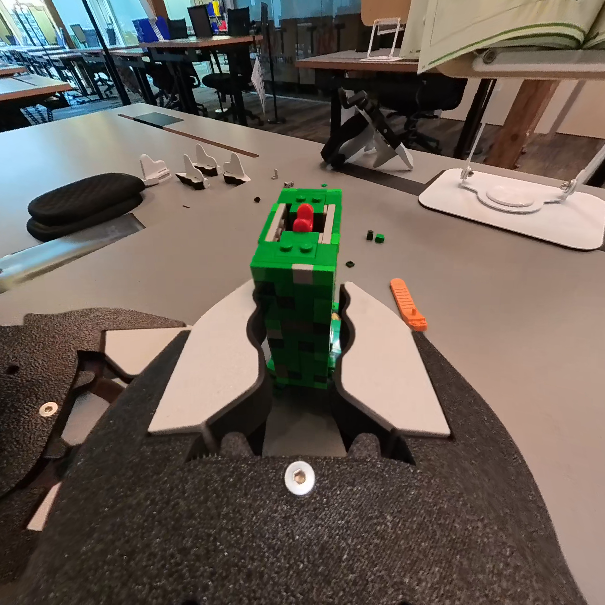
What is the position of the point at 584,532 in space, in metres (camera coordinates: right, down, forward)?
(0.162, 0.132, 0.146)

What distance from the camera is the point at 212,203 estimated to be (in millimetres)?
436

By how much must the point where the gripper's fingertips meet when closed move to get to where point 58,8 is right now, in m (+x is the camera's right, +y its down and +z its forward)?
(-4.518, -5.428, 4.549)

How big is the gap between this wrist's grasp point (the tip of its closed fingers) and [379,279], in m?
0.175

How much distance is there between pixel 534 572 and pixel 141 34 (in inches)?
172.29

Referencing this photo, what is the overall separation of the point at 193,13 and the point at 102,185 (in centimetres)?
436.2

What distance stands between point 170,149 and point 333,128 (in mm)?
1856

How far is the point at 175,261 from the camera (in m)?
0.335

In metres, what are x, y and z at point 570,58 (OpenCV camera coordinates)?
(0.269, -0.246, 0.255)

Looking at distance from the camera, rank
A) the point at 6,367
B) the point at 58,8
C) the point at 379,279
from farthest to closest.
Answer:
the point at 58,8 → the point at 379,279 → the point at 6,367

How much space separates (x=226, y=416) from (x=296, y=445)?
0.463 feet

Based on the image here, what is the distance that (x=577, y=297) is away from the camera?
26.0 cm

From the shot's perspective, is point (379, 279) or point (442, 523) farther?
point (379, 279)

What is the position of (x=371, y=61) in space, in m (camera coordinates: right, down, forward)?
(0.387, -1.346, 1.420)

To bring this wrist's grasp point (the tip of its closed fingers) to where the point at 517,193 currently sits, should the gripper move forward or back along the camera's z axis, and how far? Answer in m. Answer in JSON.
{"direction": "forward", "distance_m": 0.241}

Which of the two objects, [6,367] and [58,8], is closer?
[6,367]

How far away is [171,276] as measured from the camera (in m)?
0.315

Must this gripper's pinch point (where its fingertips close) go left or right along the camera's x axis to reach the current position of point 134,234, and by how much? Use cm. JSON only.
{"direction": "left", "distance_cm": 25.3}

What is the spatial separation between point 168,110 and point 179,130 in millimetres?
346

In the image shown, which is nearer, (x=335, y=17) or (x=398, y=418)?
(x=398, y=418)

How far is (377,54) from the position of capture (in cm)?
164.8

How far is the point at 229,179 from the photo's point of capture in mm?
544

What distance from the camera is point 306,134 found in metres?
2.948

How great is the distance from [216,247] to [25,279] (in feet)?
0.853

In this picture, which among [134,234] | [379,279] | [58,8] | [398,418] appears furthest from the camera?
[58,8]

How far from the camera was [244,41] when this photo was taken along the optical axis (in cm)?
242.8

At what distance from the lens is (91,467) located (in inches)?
2.13
